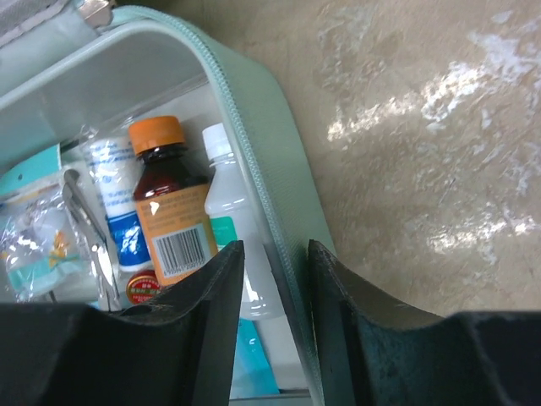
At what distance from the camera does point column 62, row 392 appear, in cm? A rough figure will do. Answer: ~3 cm.
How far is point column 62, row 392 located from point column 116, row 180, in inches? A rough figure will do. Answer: ~7 in.
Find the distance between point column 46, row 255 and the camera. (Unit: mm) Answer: ~225 mm.
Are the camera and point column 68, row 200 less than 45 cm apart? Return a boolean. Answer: True
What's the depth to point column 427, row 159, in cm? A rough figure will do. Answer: ~18 cm.
